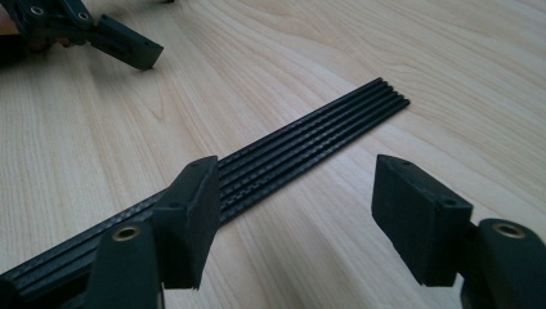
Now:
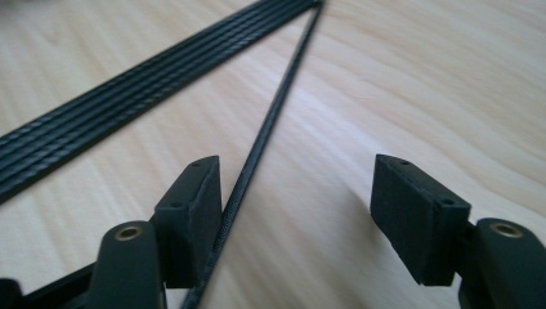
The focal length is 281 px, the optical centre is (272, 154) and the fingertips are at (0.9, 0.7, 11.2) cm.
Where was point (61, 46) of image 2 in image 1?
[165, 124]
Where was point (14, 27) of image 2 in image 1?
[127, 102]
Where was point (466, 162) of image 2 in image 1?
out of view
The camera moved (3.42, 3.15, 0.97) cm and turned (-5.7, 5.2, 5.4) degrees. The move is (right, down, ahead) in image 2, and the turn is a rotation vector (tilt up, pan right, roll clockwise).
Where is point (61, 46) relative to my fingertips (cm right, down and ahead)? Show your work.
In image 1: (165, 124)
Lens distortion: small
Without the rotation = (165, 124) rotated by (5.7, -5.2, -5.4) degrees = (129, 106)
Disparity in x = 129 - 61 = 68 px
Pixels from centre = 129 - 272 = -143 px
Depth = (focal length · move right - pixels from centre · move ahead) / disparity = (281 · 3.42 - (-143) · 0.97) / 68 = (961.02 - (-138.71)) / 68 = 1099.73 / 68 = 16.2 cm
Right of the camera ≈ -12.3 cm
Down from the camera ≈ -6.3 cm
Offset = (right, down, depth) - fingertips = (-12.3, -6.3, 16.2) - (0.9, 0.7, 11.2) = (-13.2, -7.0, 5.0) cm
Between the fingers? no
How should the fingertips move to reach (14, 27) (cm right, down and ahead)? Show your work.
In image 1: (127, 102)
Lens distortion: small
Without the rotation = (127, 102) rotated by (5.7, -5.2, -5.4) degrees = (83, 85)
Disparity in x = 83 - 14 = 69 px
Pixels from centre = 83 - 272 = -189 px
Depth = (focal length · move right - pixels from centre · move ahead) / disparity = (281 · 3.42 - (-189) · 0.97) / 69 = (961.02 - (-183.33)) / 69 = 1144.35 / 69 = 16.6 cm
Right of the camera = (x - centre x) · depth / focal length = (14 - 272) · 16.6 / 281 = -15.2 cm
Down from the camera = (y - centre y) · depth / focal length = (27 - 154) · 16.6 / 281 = -7.5 cm
Offset = (right, down, depth) - fingertips = (-15.2, -7.5, 16.6) - (0.9, 0.7, 11.2) = (-16.1, -8.2, 5.4) cm
Between the fingers? no
